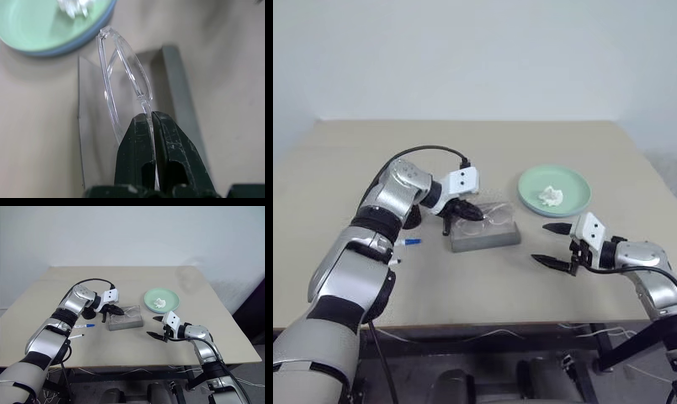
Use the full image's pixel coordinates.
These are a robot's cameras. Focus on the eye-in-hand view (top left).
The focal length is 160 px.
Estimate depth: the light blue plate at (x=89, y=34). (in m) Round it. approximately 0.20 metres
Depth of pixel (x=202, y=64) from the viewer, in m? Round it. approximately 0.17 metres
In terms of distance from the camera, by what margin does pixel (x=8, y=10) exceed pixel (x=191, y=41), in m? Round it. approximately 0.07 metres
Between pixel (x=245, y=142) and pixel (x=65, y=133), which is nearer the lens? pixel (x=245, y=142)
